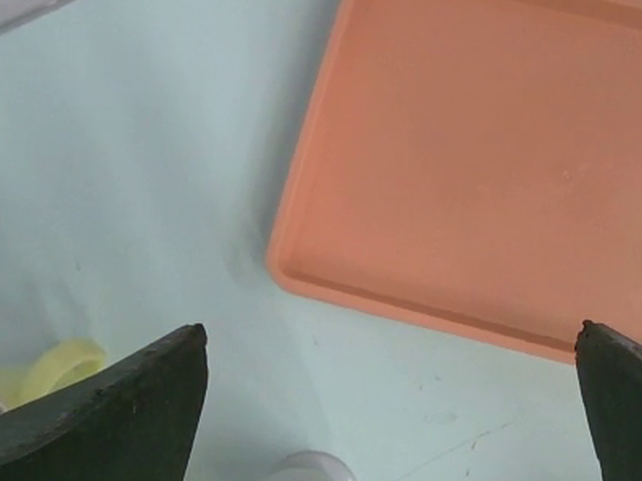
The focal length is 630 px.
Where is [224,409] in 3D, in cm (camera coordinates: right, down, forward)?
(-6.5, 11.4, 43.4)

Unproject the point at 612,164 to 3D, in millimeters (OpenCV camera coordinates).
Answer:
(186, -49, 386)

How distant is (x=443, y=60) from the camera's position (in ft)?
1.34

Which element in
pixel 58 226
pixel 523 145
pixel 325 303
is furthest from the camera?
pixel 58 226

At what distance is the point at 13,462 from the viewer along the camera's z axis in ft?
0.26

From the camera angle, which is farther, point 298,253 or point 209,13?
point 209,13

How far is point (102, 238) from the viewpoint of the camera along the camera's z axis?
45.5cm

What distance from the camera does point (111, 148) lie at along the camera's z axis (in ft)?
1.50

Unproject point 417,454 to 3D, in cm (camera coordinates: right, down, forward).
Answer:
(6.4, 14.2, 41.1)

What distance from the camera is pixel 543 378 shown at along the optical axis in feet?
1.31

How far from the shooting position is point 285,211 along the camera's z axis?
396 mm

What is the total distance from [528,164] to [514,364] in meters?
0.13

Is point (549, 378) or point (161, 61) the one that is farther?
point (161, 61)

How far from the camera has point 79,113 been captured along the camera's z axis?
462 millimetres

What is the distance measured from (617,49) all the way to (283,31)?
8.73 inches

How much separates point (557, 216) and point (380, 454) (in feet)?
0.64

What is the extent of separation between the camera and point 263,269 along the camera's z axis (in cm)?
43.5

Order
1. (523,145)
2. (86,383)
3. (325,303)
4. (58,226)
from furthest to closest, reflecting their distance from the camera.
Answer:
(58,226), (325,303), (523,145), (86,383)

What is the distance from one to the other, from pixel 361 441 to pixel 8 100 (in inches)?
13.41

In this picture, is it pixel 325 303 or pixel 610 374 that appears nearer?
pixel 610 374

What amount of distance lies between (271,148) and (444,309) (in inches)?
6.30

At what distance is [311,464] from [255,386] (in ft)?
0.21

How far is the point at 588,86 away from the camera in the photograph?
39.1 cm
